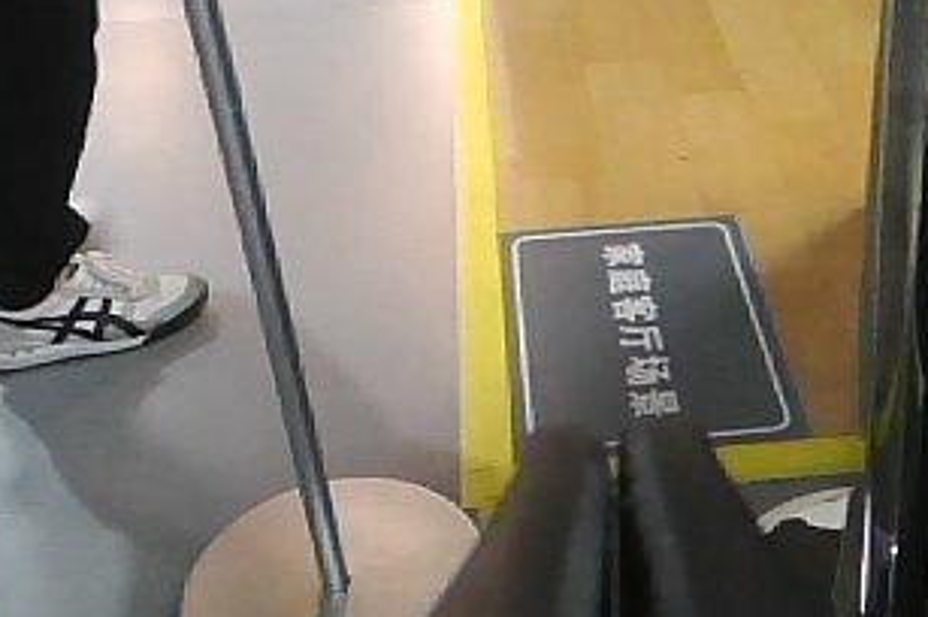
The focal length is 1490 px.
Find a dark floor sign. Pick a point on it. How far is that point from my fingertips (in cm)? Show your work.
Where the fingertips would meet: at (613, 521), depth ≈ 12.0 cm
Dark floor sign: at (639, 319), depth ≈ 177.8 cm
Forward = object depth - fingertip depth = 177.8 - 12.0 = 165.8 cm
Right of the fingertips ≈ 3.4 cm
Down from the fingertips ≈ 17.5 cm
Total distance = √(forward² + right² + down²) = √(165.8² + 3.4² + 17.5²) = 166.8 cm
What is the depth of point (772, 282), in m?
1.832
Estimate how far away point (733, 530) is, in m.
0.097
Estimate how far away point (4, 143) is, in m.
1.572
